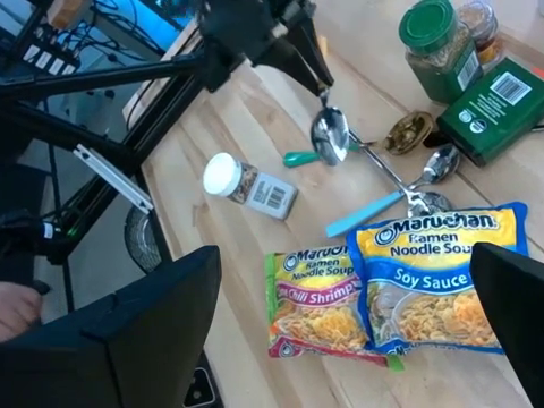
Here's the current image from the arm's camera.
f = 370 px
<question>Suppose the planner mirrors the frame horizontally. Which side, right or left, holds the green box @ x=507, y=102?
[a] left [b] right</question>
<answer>a</answer>
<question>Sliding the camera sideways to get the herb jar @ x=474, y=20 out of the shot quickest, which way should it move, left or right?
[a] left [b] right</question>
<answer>a</answer>
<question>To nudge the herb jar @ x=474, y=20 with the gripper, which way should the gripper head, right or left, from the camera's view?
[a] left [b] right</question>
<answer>b</answer>
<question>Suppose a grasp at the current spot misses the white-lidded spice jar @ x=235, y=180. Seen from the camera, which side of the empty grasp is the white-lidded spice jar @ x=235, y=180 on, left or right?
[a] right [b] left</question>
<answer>b</answer>
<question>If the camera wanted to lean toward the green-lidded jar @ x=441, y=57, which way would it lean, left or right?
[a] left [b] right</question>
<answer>b</answer>
